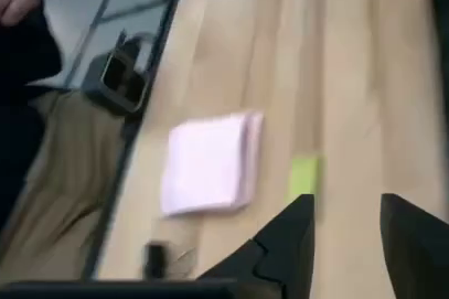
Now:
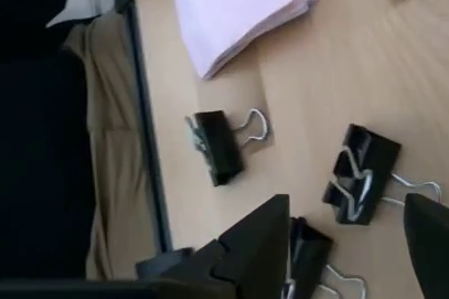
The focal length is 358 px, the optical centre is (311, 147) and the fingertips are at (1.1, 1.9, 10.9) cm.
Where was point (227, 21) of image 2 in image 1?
[193, 192]
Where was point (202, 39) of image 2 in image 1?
[173, 193]
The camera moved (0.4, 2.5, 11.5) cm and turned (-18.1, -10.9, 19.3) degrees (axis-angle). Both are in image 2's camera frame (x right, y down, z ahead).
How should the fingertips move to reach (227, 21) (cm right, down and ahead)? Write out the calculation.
Same point in image 1: (193, 192)
Lens distortion: small
Corrected for the turn = (193, 192) rotated by (18.1, 10.9, -19.3) degrees = (266, 104)
Parallax in y = 104 − 21 = 83 px
Pixels from centre = 104 − 147 = -43 px
Depth = (focal length × move down − pixels from centre × move ahead) / parallax = (358 × 2.5 − (-43) × 11.5) / 83 = (895 − (-494.5)) / 83 = 1389.5 / 83 = 16.7 cm
Right of the camera = (x − centre x) × depth / focal length = (227 − 311) × 16.7 / 358 = -3.9 cm
Down from the camera = (y − centre y) × depth / focal length = (21 − 147) × 16.7 / 358 = -5.9 cm
Offset = (right, down, depth) − fingertips = (-3.9, -5.9, 16.7) − (1.1, 1.9, 10.9) = (-5.0, -7.8, 5.8) cm
Would the fingertips close on that exact spot? no
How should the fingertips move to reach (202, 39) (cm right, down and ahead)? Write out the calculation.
Same point in image 1: (173, 193)
Lens distortion: small
Corrected for the turn = (173, 193) rotated by (18.1, 10.9, -19.3) degrees = (250, 111)
Parallax in y = 111 − 39 = 72 px
Pixels from centre = 111 − 147 = -36 px
Depth = (focal length × move down − pixels from centre × move ahead) / parallax = (358 × 2.5 − (-36) × 11.5) / 72 = (895 − (-414)) / 72 = 1309 / 72 = 18.2 cm
Right of the camera = (x − centre x) × depth / focal length = (202 − 311) × 18.2 / 358 = -5.5 cm
Down from the camera = (y − centre y) × depth / focal length = (39 − 147) × 18.2 / 358 = -5.5 cm
Offset = (right, down, depth) − fingertips = (-5.5, -5.5, 18.2) − (1.1, 1.9, 10.9) = (-6.6, -7.4, 7.3) cm
Would the fingertips close on that exact spot? no
